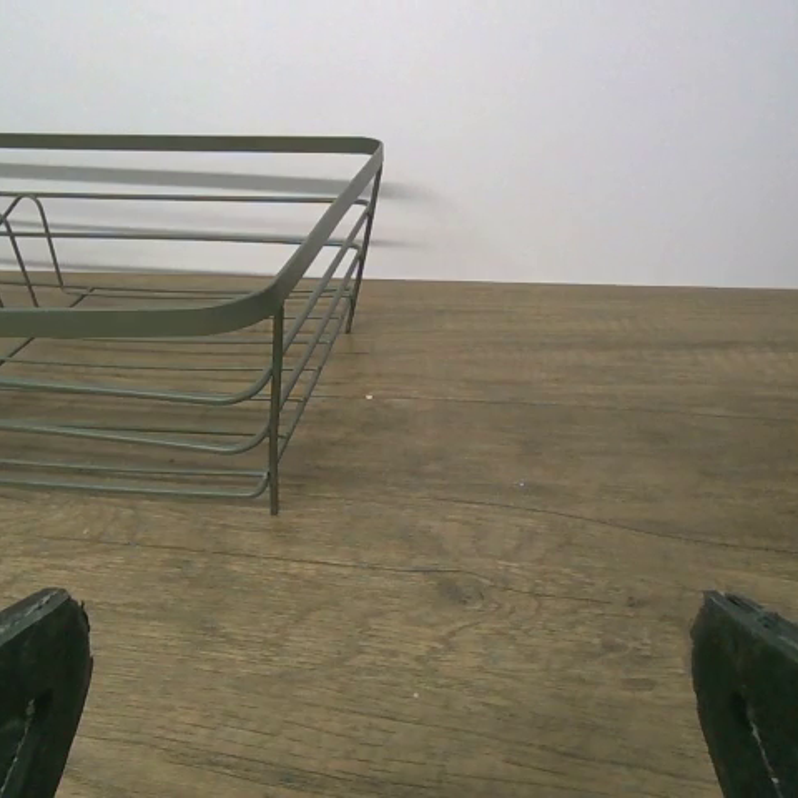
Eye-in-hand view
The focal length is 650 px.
[INFO] camera-to-rack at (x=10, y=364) distance: 40.5 centimetres.
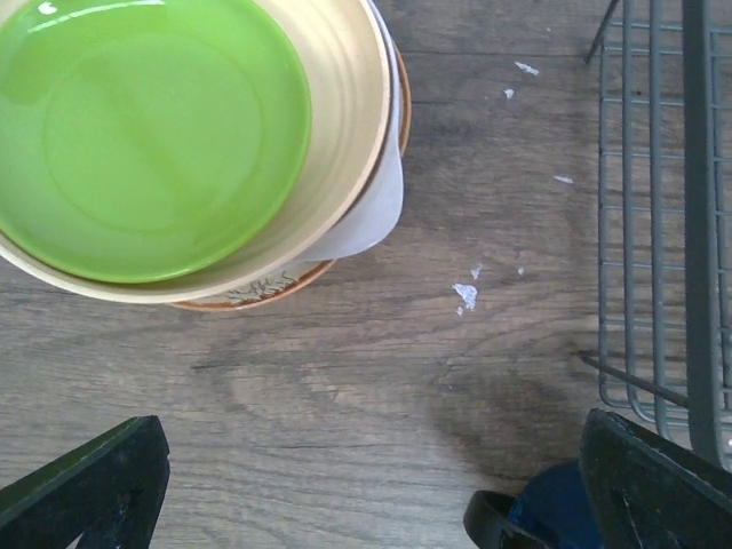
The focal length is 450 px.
[INFO] camera-to-bowl at (x=334, y=34) distance: 21.3 centimetres.
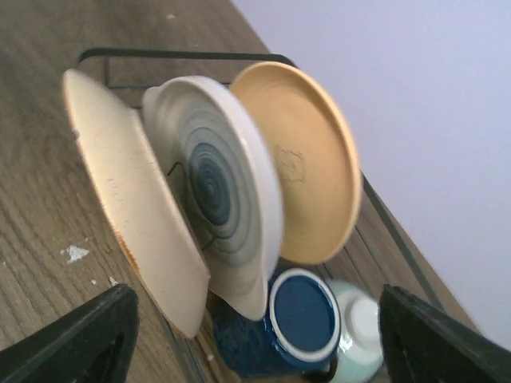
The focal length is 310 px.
[INFO] camera-to-small dark blue mug distance: 23.2 centimetres.
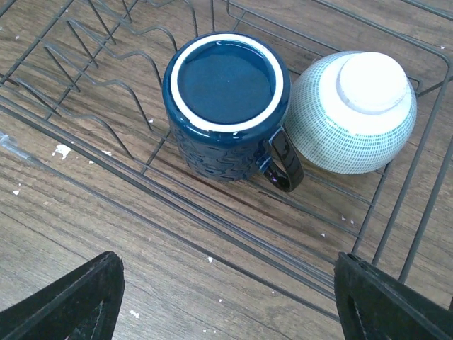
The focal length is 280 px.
[INFO] camera-to-small dark blue mug distance: 17.3 centimetres.
